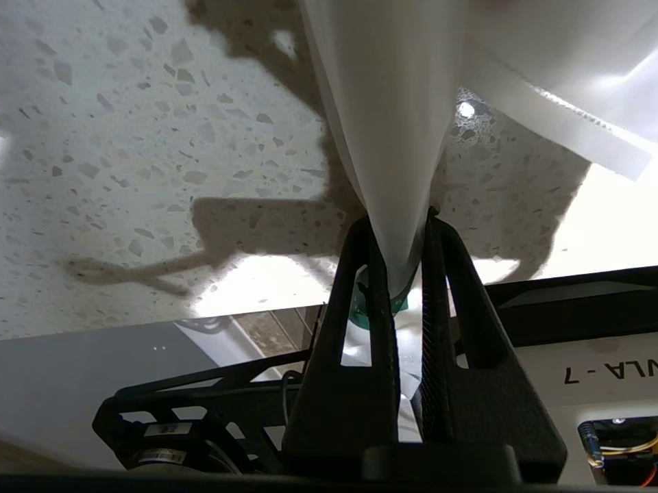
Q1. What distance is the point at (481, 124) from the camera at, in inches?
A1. Somewhere near 3.9 in.

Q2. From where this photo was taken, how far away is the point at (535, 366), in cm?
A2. Around 28.5 cm.

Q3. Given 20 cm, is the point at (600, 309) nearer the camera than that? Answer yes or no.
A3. No

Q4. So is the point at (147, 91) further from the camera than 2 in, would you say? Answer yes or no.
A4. Yes

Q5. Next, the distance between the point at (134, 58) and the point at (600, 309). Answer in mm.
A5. Around 326 mm.

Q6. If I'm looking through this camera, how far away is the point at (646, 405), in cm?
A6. Looks like 24.4 cm.

